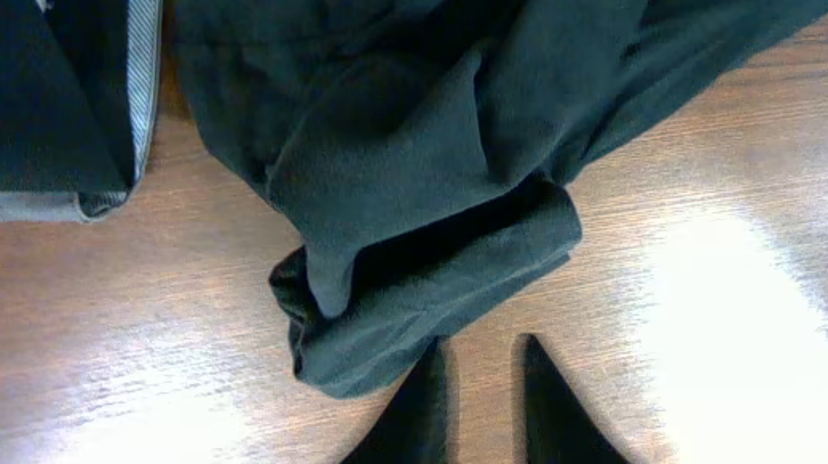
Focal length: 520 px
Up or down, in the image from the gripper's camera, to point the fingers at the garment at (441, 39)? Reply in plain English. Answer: In the camera picture, the vertical way to aim at the garment at (441, 39) is up.
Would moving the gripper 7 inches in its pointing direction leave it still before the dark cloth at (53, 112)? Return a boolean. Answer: False
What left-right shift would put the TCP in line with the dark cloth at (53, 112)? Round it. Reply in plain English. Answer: The left/right displacement of the dark cloth at (53, 112) relative to the tool tip is 7 inches left.
